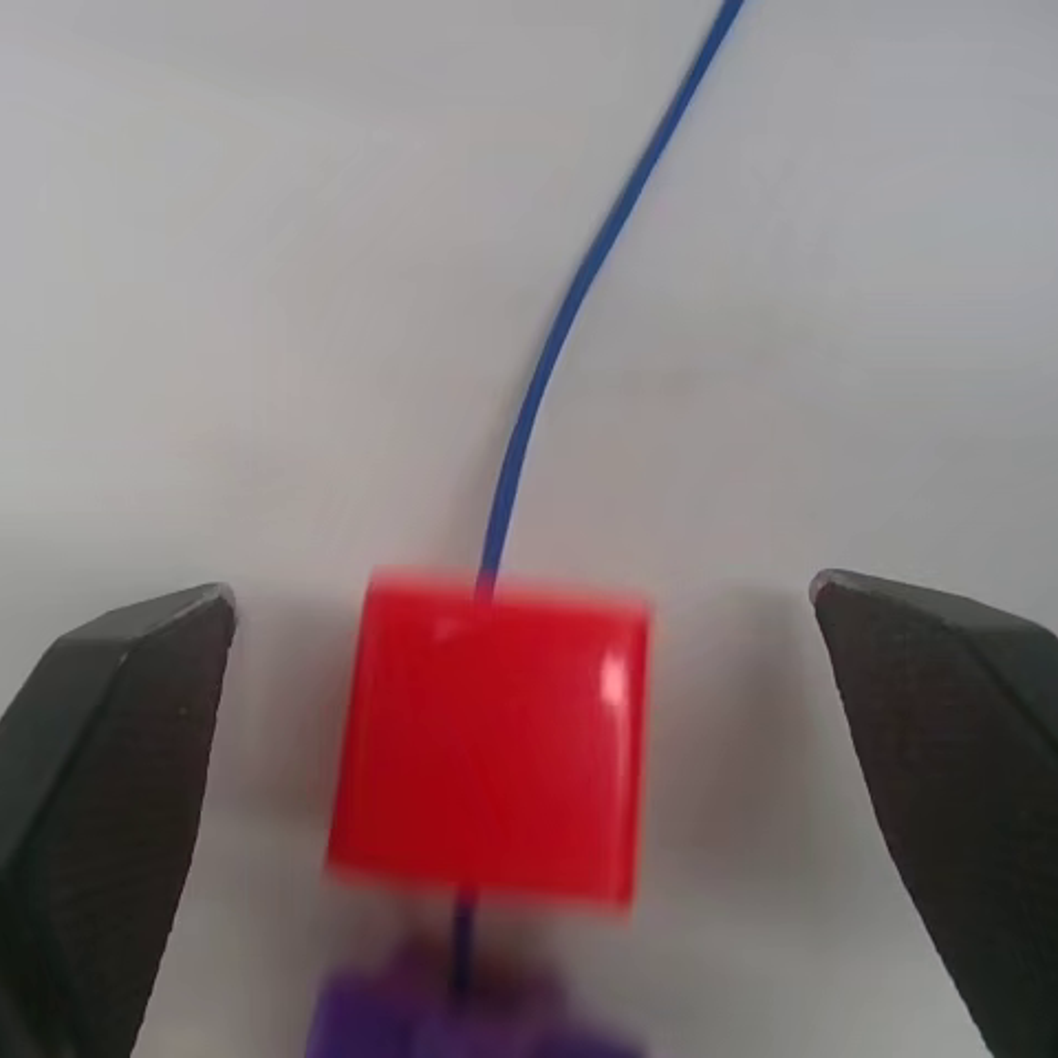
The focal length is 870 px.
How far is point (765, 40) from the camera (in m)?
0.140
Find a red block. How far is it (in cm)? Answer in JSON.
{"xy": [494, 737], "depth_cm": 8.5}
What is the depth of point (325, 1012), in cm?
9.3
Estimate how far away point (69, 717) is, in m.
0.066
